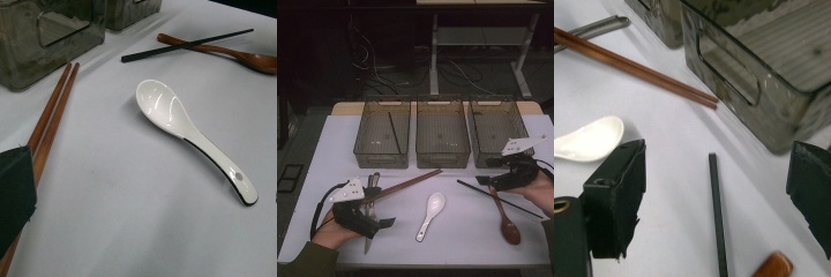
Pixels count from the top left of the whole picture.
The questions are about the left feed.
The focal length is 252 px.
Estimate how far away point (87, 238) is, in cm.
14.8
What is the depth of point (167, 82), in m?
0.28
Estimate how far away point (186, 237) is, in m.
0.16
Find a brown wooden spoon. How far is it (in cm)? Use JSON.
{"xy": [246, 57], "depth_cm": 32.6}
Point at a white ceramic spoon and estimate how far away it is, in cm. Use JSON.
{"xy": [178, 121], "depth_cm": 21.7}
